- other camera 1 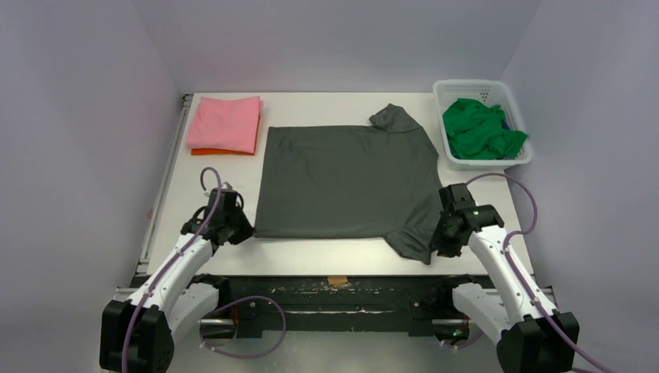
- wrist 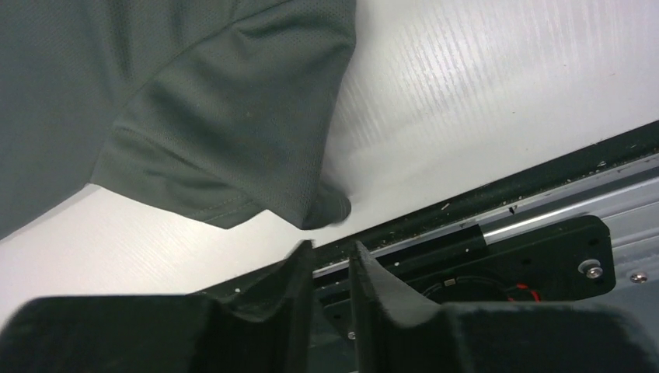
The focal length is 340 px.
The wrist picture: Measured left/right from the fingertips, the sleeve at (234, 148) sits 0.047 metres left.
